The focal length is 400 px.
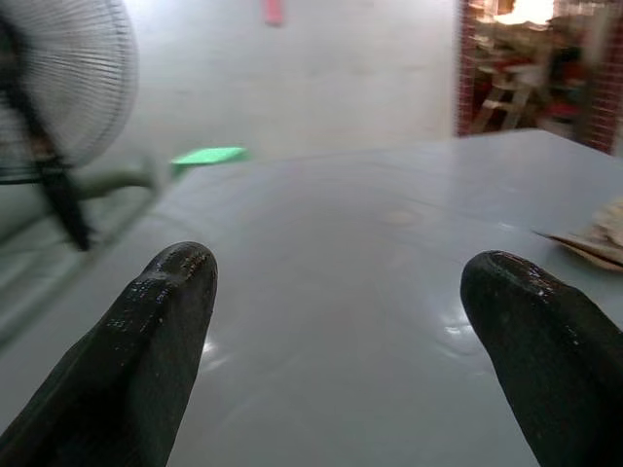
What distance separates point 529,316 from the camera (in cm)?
7.7

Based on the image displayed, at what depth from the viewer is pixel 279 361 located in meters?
0.295

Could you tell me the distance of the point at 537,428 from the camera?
75mm

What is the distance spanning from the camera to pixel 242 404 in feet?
0.855

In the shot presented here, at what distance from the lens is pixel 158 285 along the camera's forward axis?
77mm

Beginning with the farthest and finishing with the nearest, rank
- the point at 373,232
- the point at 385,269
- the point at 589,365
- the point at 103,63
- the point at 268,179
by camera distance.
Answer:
the point at 268,179
the point at 103,63
the point at 373,232
the point at 385,269
the point at 589,365

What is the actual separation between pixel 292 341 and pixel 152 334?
26.1 centimetres

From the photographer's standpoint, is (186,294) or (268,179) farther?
(268,179)

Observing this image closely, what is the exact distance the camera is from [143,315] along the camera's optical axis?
6.7cm

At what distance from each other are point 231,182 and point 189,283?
29.79 inches

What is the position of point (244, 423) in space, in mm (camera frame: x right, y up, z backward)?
(-43, -118, -246)

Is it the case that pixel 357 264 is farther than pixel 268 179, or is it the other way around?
pixel 268 179

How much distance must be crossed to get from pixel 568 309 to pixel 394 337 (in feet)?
0.802

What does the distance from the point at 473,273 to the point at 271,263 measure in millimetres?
355

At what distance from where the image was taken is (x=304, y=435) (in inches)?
9.19

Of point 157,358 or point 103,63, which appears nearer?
point 157,358

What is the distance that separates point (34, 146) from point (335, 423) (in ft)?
2.532

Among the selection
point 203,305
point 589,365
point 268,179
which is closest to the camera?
point 589,365

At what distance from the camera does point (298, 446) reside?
8.97 inches

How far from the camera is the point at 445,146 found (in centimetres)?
86.3

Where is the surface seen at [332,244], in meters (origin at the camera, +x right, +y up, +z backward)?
(0.023, -0.012, -0.466)

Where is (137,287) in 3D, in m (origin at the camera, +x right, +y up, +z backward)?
(-0.034, -0.010, -0.077)

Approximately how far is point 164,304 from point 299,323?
27.3 cm
